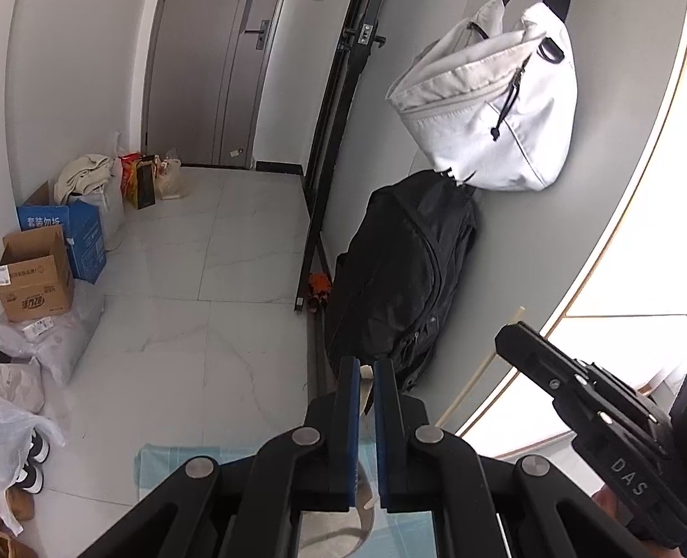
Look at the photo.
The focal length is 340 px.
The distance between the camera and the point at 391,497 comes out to 7 cm.
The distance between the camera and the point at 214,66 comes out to 183 cm.
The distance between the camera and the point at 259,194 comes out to 204 cm.
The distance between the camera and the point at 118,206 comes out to 128 cm.
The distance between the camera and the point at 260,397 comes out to 96 cm.
